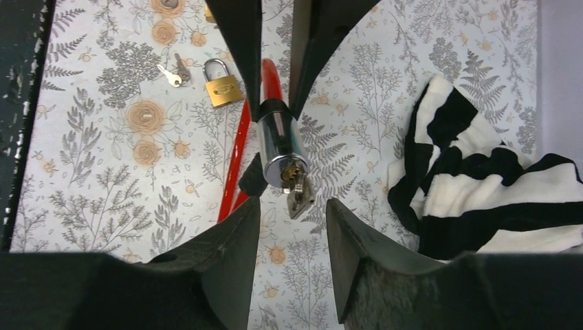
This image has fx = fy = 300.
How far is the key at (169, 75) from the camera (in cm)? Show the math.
Actual span: about 3.4 cm
Opposite edges: (159, 65), (180, 85)
Span in the image = sqrt((180 - 159)^2 + (85 - 65)^2) = 29 px
Distance = focal length * actual span / span in the image = 300 * 3.4 / 29 = 35.2 cm
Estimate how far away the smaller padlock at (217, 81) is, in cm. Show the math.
Actual span: about 3.5 cm
Opposite edges: (206, 86), (233, 76)
Span in the image = sqrt((233 - 206)^2 + (86 - 76)^2) = 29 px
Distance = focal length * actual span / span in the image = 300 * 3.5 / 29 = 36.2 cm
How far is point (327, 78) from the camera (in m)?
0.404
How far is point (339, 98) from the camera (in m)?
0.406
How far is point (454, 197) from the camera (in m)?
0.368
